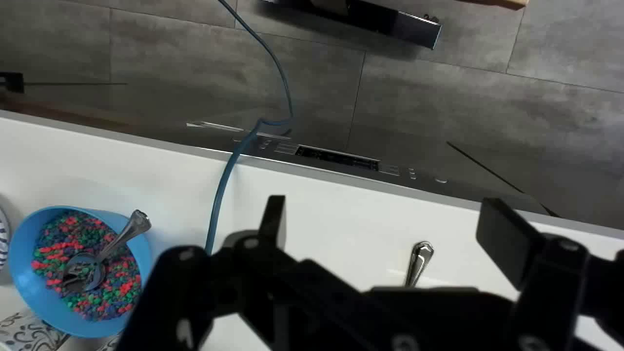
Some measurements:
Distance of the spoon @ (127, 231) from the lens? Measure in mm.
400 mm
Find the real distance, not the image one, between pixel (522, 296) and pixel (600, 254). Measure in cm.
44.5 cm
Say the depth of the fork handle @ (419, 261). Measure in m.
0.438 m
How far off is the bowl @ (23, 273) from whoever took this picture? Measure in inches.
17.7 in
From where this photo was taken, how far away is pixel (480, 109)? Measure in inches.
47.4 in
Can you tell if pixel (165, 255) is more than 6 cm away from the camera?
yes
